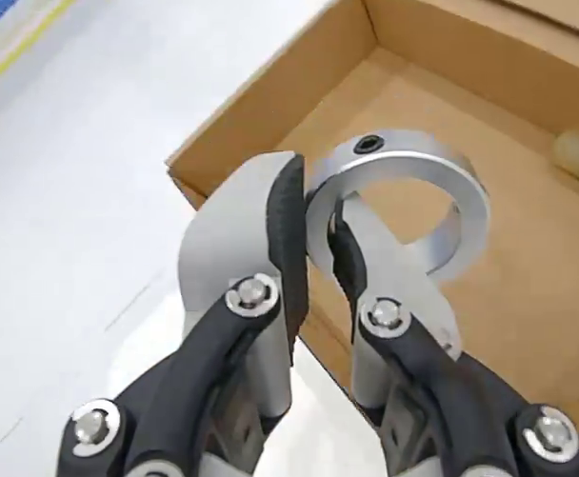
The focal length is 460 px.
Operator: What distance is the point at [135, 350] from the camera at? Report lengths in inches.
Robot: 14.8 in
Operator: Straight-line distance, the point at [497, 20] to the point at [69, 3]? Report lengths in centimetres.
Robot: 252.0 cm
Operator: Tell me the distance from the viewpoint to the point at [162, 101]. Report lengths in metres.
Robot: 1.621 m
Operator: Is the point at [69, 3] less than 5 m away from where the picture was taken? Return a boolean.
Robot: true
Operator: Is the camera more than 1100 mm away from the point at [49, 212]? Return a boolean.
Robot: true
